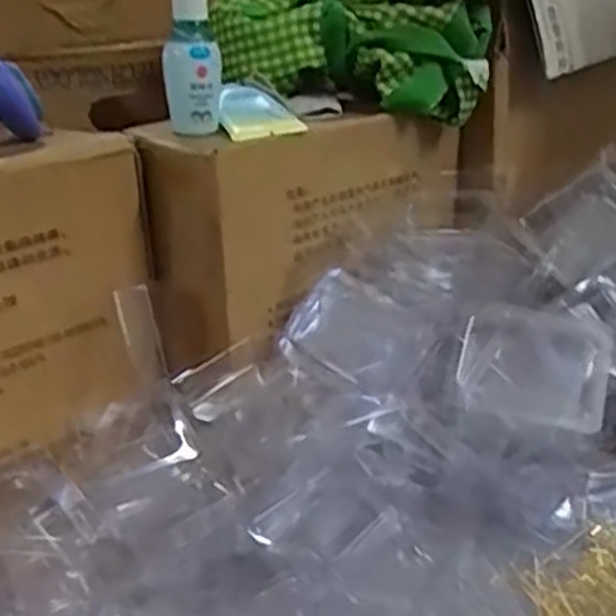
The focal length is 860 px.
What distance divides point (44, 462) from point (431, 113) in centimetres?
39.1

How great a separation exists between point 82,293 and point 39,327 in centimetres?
3.6

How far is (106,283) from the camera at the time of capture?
1.962 ft

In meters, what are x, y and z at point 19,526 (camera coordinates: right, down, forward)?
(-0.189, 0.143, 0.560)

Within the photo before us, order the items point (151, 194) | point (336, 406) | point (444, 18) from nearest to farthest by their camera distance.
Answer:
point (336, 406) < point (151, 194) < point (444, 18)

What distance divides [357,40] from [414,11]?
0.049 m

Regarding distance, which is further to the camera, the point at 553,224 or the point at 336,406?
the point at 553,224

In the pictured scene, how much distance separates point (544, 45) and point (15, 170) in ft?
1.410

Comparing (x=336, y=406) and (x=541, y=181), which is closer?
(x=336, y=406)

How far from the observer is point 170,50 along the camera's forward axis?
1.928 ft

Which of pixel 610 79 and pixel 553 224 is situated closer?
pixel 553 224

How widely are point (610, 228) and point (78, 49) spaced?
0.470 metres

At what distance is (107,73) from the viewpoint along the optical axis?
0.792 meters

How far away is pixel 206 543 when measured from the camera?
0.528 m

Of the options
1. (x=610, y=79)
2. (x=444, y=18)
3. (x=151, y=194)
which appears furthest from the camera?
(x=610, y=79)

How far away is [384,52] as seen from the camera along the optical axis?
0.662m

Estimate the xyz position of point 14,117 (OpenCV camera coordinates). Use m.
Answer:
(-0.205, -0.133, 0.604)

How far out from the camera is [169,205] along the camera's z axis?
61.4 cm

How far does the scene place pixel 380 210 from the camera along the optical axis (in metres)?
0.699

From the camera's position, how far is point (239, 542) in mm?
533

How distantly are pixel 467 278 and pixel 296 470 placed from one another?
0.174m

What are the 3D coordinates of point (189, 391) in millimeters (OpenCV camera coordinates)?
(-76, 54, 551)

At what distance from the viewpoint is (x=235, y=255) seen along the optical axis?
59.8 cm
